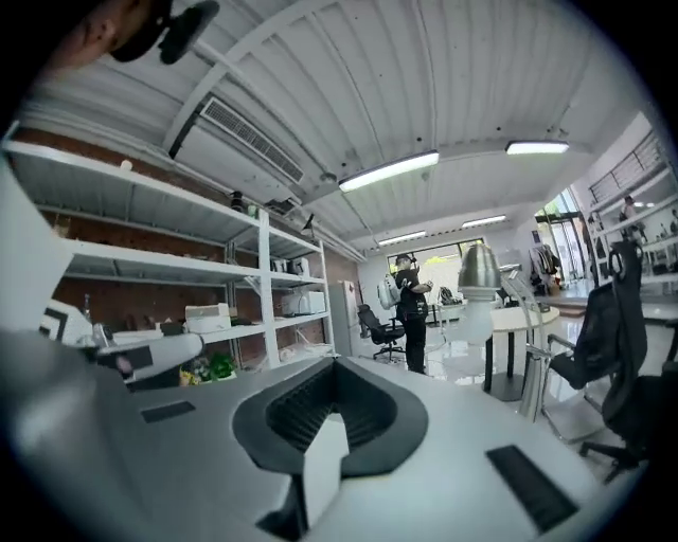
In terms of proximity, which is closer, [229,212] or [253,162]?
[229,212]

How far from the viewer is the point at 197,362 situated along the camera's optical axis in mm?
863

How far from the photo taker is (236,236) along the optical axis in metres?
1.36

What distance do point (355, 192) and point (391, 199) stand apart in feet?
2.55

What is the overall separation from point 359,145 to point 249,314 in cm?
238.4

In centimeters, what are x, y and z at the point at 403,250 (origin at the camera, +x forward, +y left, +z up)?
(519.0, -224.4, 96.6)

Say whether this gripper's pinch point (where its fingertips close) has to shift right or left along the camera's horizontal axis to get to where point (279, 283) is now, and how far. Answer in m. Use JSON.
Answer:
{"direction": "left", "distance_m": 0.671}

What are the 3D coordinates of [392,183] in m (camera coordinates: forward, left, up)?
(2.335, -0.909, 1.568)

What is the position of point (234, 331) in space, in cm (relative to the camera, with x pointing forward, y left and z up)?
(88.3, 64.7, -33.6)

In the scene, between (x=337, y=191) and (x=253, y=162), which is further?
(x=337, y=191)

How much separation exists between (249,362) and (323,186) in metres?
2.51

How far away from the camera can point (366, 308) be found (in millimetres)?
3207

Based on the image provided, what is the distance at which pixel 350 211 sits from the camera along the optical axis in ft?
10.12

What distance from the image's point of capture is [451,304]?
9.511 feet

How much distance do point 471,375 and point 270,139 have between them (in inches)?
144.78

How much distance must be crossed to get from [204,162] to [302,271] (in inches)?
60.52

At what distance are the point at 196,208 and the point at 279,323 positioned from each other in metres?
1.07

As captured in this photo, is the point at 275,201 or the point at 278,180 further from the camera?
the point at 275,201

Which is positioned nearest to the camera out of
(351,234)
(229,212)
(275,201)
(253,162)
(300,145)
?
(229,212)

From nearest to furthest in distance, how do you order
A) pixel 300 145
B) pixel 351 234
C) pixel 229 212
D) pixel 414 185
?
pixel 229 212
pixel 300 145
pixel 414 185
pixel 351 234

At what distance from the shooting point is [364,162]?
187.2 centimetres

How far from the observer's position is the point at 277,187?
1718mm

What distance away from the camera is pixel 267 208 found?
207.4 cm

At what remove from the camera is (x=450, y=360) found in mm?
2074

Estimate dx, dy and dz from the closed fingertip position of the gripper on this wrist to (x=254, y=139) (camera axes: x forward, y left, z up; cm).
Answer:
(98.8, 75.0, 133.5)

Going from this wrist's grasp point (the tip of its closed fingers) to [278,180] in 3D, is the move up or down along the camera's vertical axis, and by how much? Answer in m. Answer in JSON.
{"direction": "up", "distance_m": 1.193}

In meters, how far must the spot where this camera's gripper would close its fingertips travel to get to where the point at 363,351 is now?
3.47
